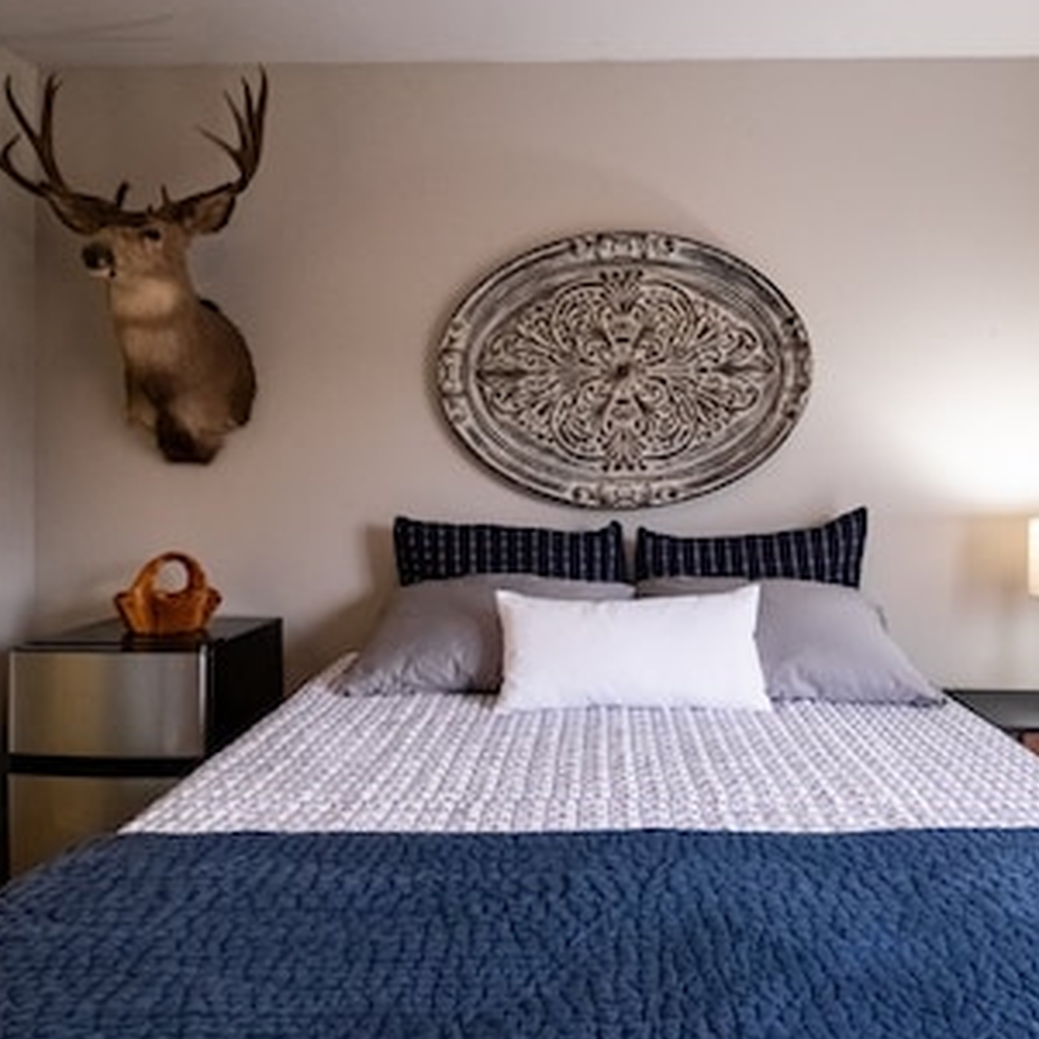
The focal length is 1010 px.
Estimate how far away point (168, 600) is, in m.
2.67
